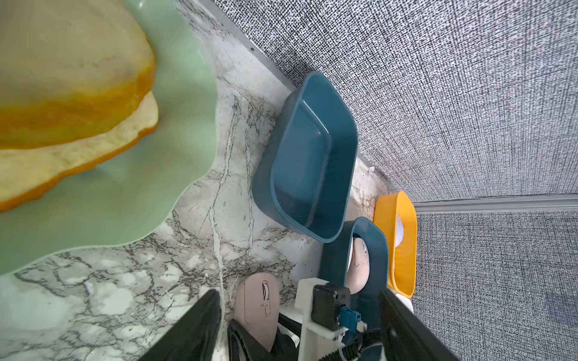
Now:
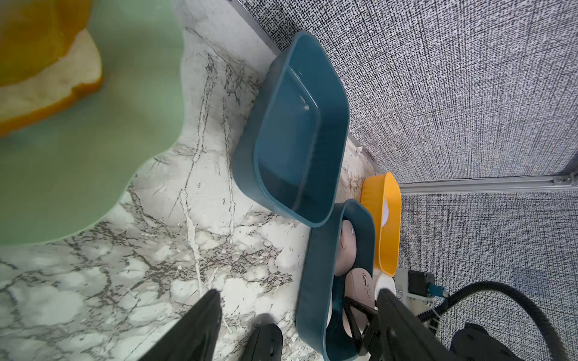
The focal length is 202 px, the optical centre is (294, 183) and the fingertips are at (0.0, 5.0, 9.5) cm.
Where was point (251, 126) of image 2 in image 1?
[268, 153]
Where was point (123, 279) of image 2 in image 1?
[162, 282]
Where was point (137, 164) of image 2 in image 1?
[182, 188]
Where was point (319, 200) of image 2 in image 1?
[330, 218]
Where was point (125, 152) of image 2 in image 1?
[173, 179]
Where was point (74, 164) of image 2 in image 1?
[136, 189]
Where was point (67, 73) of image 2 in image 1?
[136, 122]
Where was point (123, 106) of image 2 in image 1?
[172, 143]
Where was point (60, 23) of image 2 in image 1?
[138, 90]
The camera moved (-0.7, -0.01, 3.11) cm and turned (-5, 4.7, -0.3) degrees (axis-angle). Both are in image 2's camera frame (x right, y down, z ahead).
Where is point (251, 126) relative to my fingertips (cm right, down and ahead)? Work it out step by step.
Match in image 1: (268, 153)
Lens distortion: small
With the camera's turn undone = (268, 153) rotated by (5, -4.7, 0.3) degrees = (251, 134)
Disparity in y = 134 − 126 = 8 px, too small to triangulate
Estimated depth ≈ 23.4 cm
Right of the camera ≈ -5.0 cm
Down from the camera ≈ -6.2 cm
Offset = (right, down, depth) − fingertips = (-5.0, -6.2, 23.4) − (0.0, 5.0, 9.5) = (-5.0, -11.2, 13.9) cm
Between the fingers? no
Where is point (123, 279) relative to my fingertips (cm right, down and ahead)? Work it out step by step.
Match in image 1: (162, 282)
Lens distortion: small
With the camera's turn undone = (162, 282) rotated by (5, -4.7, 0.3) degrees = (142, 265)
Disparity in x = 142 − 123 = 19 px
Pixels from centre = 142 − 294 = -152 px
Depth = (focal length × move right − pixels from centre × move ahead) / disparity = (202 × (-0.7) − (-152) × 3.11) / 19 = (-141.4 − (-472.72)) / 19 = 331.32 / 19 = 17.4 cm
Right of the camera ≈ -14.8 cm
Down from the camera ≈ 7.8 cm
Offset = (right, down, depth) − fingertips = (-14.8, 7.8, 17.4) − (0.0, 5.0, 9.5) = (-14.8, 2.8, 7.9) cm
Between the fingers? no
